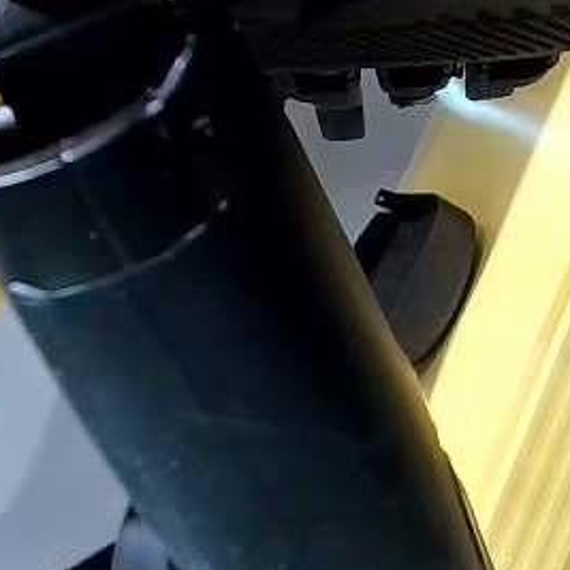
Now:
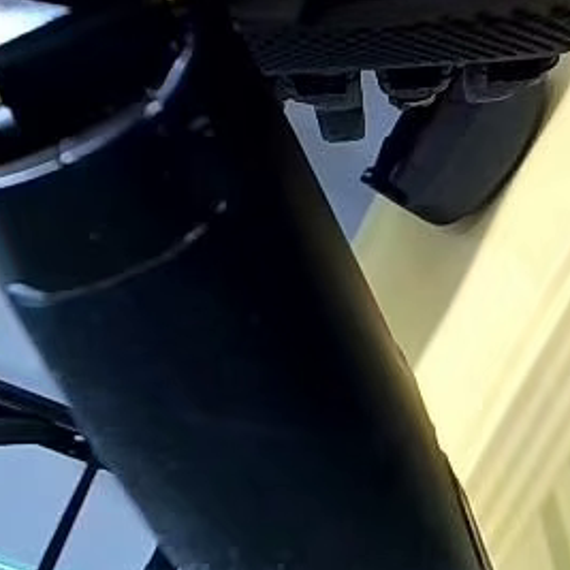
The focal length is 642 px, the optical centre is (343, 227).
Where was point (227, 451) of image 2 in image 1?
on the gripper
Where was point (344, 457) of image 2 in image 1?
on the gripper
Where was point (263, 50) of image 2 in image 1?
on the gripper
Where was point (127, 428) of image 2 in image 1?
on the gripper
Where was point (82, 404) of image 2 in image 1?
on the gripper
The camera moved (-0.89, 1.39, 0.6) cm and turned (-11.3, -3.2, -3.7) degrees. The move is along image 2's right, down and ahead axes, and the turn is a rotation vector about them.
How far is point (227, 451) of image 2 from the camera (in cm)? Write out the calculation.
Same point in image 1: it moves with the camera, so can't triangulate
Estimated depth ≈ 6.9 cm
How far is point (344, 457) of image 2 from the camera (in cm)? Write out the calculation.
Same point in image 1: it moves with the camera, so can't triangulate
Estimated depth ≈ 7.2 cm
